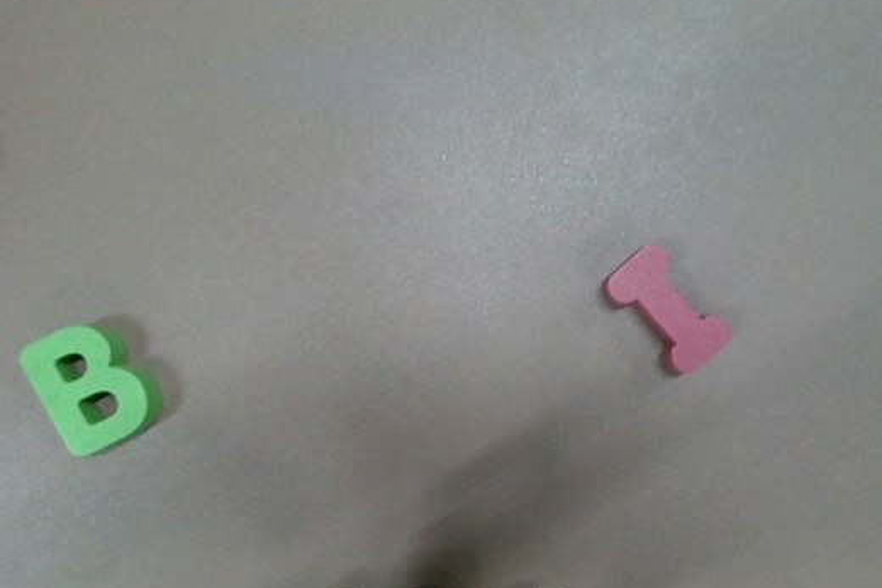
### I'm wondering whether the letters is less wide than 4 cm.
Yes.

